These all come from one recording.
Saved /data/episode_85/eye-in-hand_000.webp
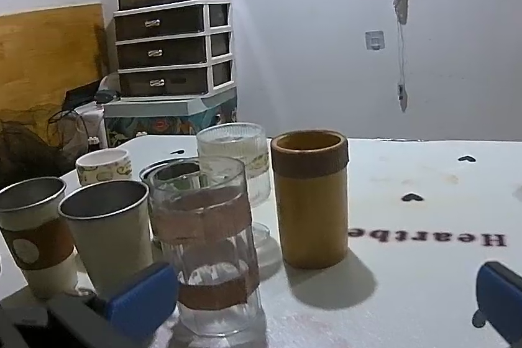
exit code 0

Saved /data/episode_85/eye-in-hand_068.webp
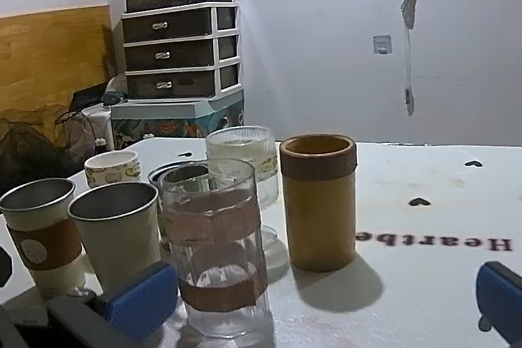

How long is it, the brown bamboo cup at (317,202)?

13.6cm or so.

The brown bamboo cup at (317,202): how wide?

Roughly 6.6cm.

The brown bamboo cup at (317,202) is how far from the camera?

Close to 41.8cm.

